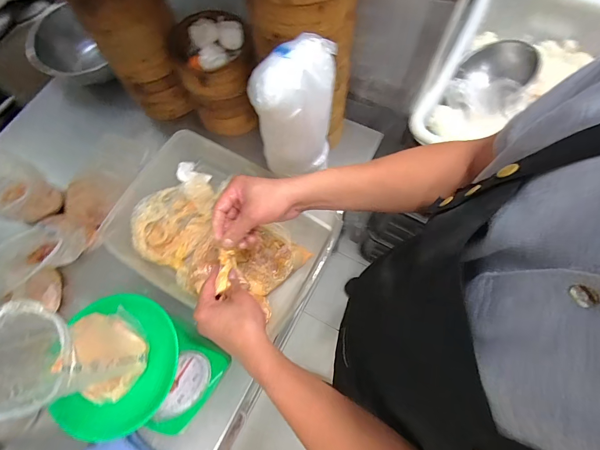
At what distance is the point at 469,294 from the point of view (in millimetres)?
244

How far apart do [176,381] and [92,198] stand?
0.352m

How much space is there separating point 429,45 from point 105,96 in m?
0.689

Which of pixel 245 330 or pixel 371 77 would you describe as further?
pixel 371 77

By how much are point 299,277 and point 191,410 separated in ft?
0.877

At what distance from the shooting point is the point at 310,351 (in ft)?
4.829

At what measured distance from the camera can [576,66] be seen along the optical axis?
0.752m

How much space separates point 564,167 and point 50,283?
72.4 cm

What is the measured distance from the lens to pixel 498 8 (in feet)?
2.497

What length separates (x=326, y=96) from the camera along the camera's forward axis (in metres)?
0.398

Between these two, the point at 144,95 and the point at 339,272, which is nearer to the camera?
the point at 144,95

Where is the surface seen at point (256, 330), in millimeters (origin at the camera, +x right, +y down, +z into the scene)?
(-49, 119, 372)

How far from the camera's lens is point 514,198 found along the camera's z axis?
0.783 ft

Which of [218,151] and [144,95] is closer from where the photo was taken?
[218,151]

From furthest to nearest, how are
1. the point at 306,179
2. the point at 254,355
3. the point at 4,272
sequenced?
1. the point at 4,272
2. the point at 306,179
3. the point at 254,355

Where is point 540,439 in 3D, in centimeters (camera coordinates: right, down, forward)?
(11.4, 10.2, 15.6)

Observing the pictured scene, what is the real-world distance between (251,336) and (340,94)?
15.96 inches

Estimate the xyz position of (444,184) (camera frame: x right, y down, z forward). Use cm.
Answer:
(17.8, -4.9, 40.5)

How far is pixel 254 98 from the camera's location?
36.2cm

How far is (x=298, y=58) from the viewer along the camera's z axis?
34.9 cm

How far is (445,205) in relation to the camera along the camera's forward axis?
13.02 inches

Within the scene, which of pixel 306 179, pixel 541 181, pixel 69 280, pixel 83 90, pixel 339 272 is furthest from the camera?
pixel 339 272

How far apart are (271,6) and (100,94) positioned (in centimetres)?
55.6
